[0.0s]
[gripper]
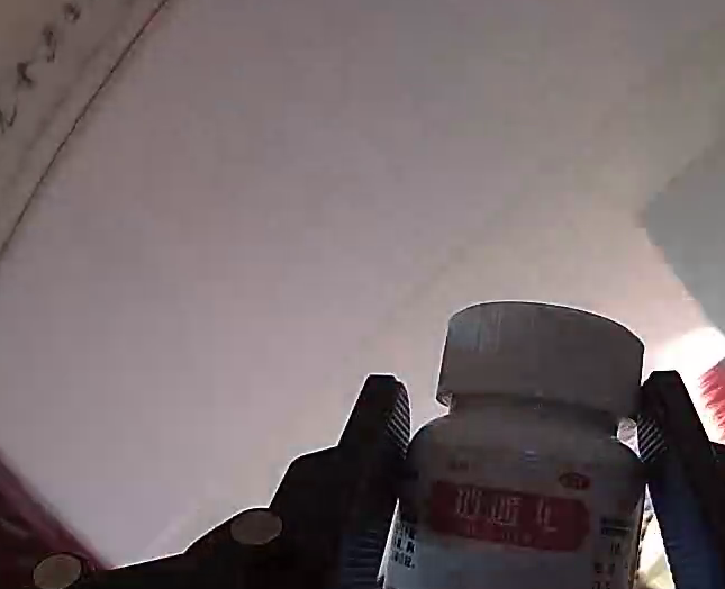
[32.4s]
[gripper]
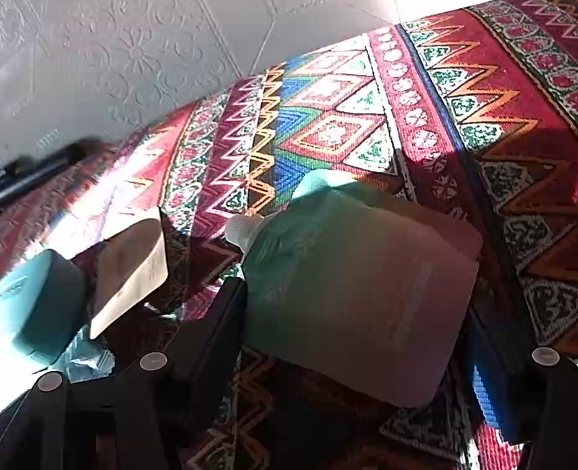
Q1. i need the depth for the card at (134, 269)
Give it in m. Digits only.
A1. 0.174

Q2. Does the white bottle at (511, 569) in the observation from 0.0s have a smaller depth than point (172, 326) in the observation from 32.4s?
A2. yep

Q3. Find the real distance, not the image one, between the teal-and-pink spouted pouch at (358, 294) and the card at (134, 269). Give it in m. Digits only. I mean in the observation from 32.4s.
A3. 0.118

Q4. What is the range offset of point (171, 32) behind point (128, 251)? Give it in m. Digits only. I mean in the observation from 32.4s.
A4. 0.121

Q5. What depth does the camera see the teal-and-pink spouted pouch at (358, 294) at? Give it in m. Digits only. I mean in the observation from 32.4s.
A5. 0.101

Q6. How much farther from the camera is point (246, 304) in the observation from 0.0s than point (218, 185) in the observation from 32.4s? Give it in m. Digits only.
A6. 0.770

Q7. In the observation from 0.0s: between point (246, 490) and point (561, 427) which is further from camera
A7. point (246, 490)

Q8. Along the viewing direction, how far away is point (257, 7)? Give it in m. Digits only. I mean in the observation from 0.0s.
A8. 0.841

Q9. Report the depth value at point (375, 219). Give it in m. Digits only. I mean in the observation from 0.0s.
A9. 0.882

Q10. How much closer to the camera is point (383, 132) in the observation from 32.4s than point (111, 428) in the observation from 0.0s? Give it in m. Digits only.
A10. 0.930

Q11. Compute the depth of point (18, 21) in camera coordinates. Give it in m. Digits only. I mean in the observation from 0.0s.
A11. 0.931

